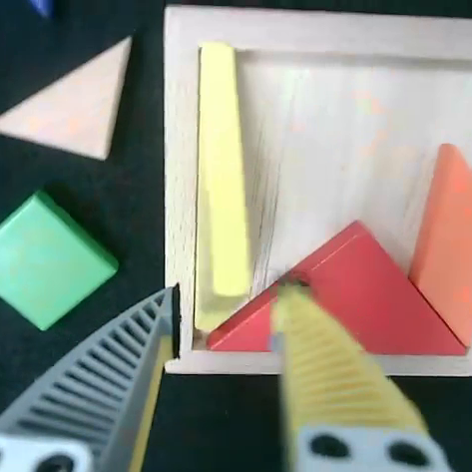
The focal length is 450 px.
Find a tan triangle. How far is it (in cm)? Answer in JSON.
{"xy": [68, 116], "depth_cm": 13.1}
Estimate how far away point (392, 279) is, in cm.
15.0
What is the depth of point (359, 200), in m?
0.14
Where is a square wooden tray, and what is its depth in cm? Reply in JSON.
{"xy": [351, 98], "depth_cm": 13.2}
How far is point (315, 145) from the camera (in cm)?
13.7
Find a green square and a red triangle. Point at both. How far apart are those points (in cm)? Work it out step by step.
Green square: at (39, 260), depth ≈ 14.7 cm
Red triangle: at (354, 278), depth ≈ 15.0 cm
Offset across the image ≈ 10.3 cm
Depth offset = 15.0 - 14.7 = 0.3 cm
Distance = sqrt(offset across the image^2 + depth offset^2) = sqrt(10.3^2 + 0.3^2) = 10.3 cm
